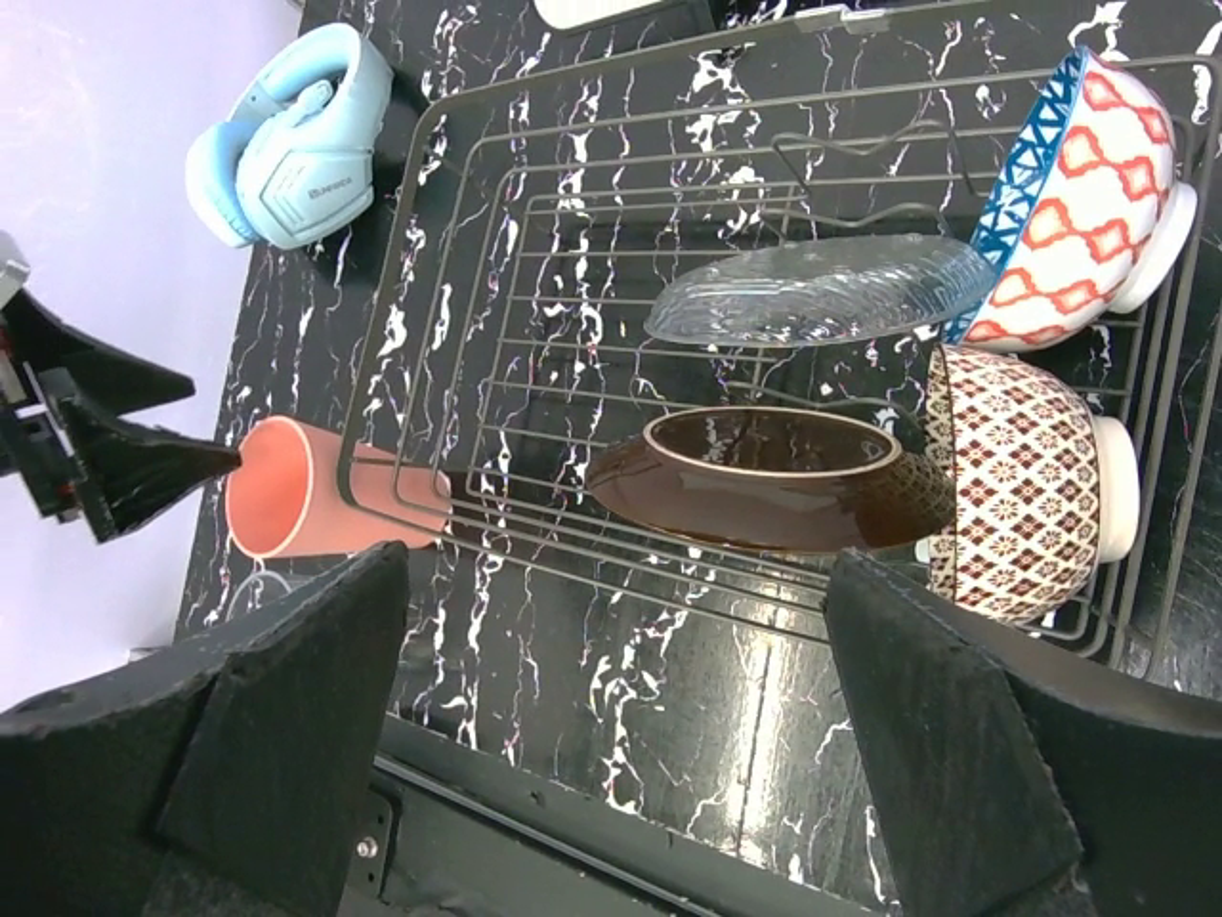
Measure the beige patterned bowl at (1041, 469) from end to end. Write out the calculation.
Physical span ≈ 8.7 cm
Opposite edges: (1033, 367), (1033, 618)
Apparent span = 618 - 367 = 251 px
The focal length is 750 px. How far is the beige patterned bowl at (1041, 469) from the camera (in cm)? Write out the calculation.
Depth = focal length * physical span / apparent span = 750 * 8.7 / 251 = 26.0 cm
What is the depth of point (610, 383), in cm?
48.7
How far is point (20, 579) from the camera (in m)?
0.667
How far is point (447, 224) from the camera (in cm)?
59.3
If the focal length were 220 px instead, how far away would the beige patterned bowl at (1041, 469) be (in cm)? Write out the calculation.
Depth = focal length * physical span / apparent span = 220 * 8.7 / 251 = 7.6 cm
